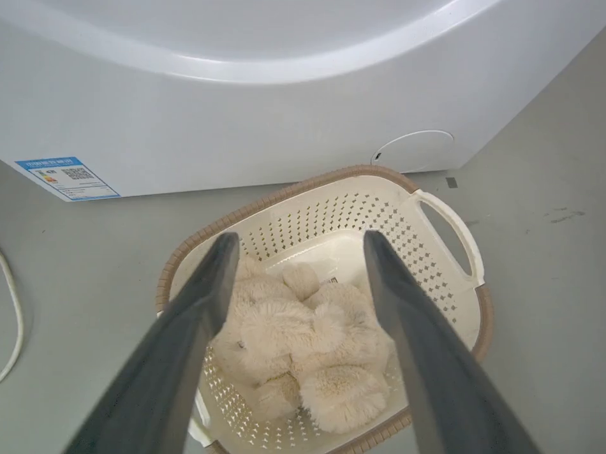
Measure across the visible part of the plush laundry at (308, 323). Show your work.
Physical span ≈ 14.9 cm
Endpoints: (293, 411), (317, 275)
Span in the image = √((317 - 293)² + (411 - 275)²) = 138 px
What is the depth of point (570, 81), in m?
0.640
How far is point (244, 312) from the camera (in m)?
0.328
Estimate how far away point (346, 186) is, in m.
0.369
